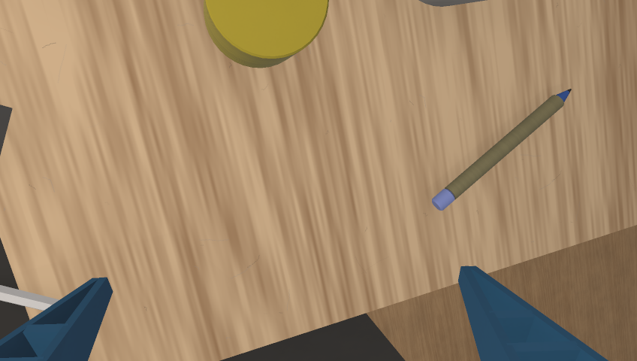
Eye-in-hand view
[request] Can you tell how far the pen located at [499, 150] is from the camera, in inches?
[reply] The depth is 10.7 in.
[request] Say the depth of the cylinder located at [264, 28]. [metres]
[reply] 0.194 m from the camera.
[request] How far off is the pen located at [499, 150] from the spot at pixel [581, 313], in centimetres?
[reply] ~128.4 cm
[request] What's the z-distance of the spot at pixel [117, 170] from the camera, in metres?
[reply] I'd estimate 0.228 m.
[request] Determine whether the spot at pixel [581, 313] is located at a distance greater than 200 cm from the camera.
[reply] No.
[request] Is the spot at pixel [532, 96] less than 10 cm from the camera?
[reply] No.
